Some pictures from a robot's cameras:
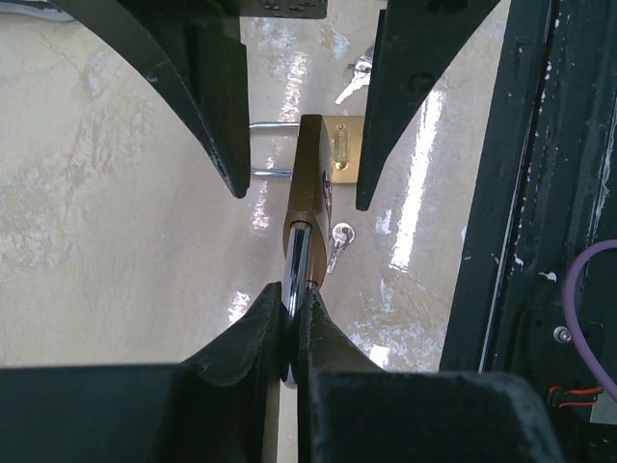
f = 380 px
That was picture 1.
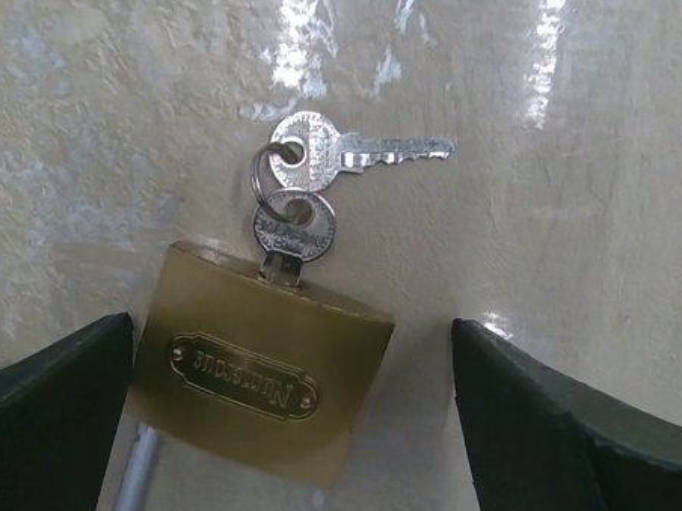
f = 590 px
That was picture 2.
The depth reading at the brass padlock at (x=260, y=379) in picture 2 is 5.4 in.
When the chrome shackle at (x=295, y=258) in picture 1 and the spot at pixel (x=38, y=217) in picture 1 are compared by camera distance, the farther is the spot at pixel (x=38, y=217) in picture 1.
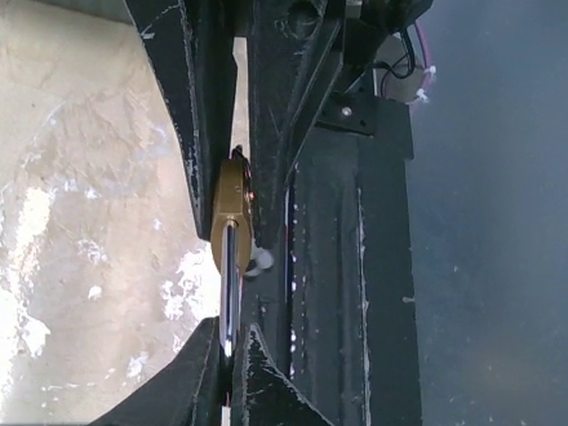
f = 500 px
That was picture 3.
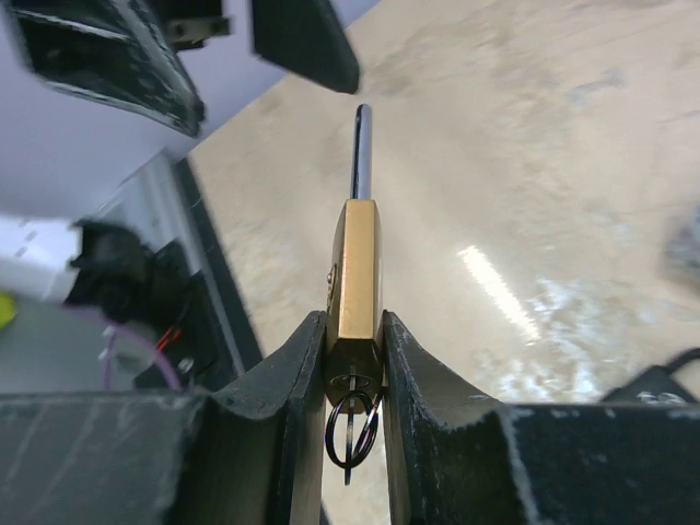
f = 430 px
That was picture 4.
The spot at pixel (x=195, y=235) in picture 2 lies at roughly 5.8 in from the camera.
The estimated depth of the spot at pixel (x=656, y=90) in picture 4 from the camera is 15.8 in.
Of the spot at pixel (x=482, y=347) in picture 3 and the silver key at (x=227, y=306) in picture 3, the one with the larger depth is the spot at pixel (x=482, y=347) in picture 3.
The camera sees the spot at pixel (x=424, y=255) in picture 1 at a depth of 12.4 in.
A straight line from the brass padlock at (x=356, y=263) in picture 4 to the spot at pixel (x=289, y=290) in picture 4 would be 14.8 in long.
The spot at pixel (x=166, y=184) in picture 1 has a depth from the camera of 12.5 in.
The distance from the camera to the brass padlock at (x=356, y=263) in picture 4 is 4.5 in.
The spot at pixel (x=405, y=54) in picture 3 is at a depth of 21.0 in.
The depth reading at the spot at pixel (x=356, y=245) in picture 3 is 17.2 in.
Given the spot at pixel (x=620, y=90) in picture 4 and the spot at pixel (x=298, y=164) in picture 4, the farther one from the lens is the spot at pixel (x=298, y=164) in picture 4.
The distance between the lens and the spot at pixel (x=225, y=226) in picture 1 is 12.5 in.
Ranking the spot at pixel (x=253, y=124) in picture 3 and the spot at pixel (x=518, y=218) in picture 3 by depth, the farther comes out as the spot at pixel (x=518, y=218) in picture 3.
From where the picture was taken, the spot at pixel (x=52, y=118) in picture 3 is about 15.3 in away.
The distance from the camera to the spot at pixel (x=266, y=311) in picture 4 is 19.0 in.
